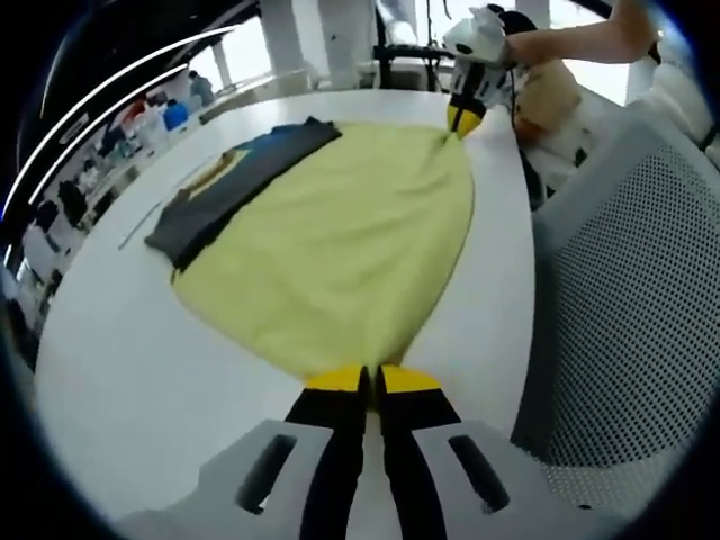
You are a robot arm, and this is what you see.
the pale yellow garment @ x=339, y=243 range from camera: 19cm
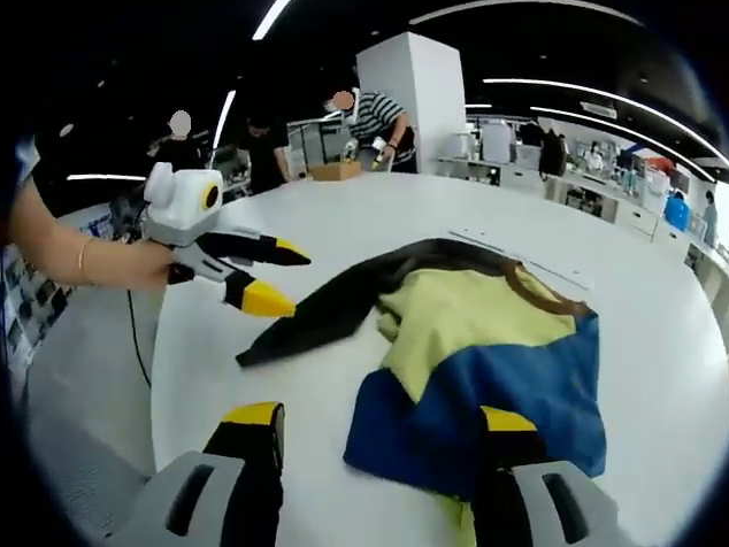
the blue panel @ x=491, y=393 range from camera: 13cm
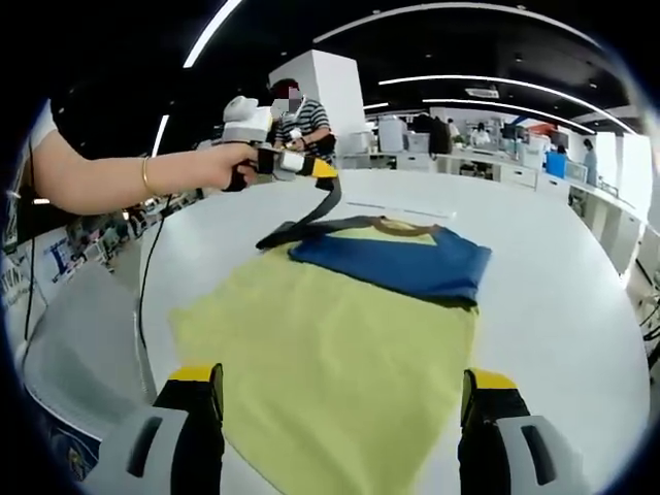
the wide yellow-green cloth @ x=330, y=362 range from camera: 18cm
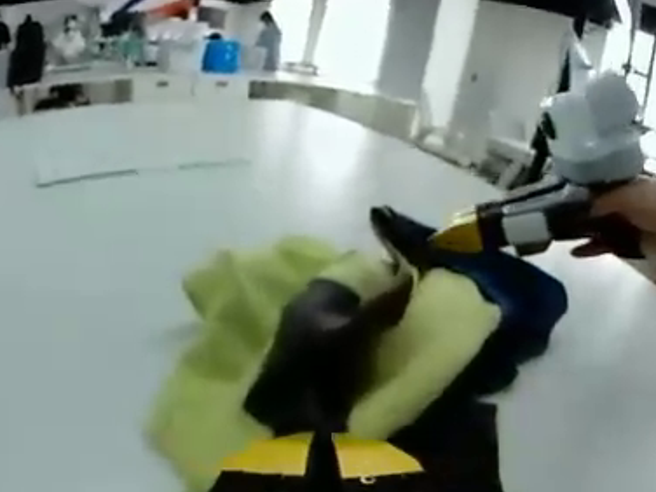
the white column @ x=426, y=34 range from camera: 345cm
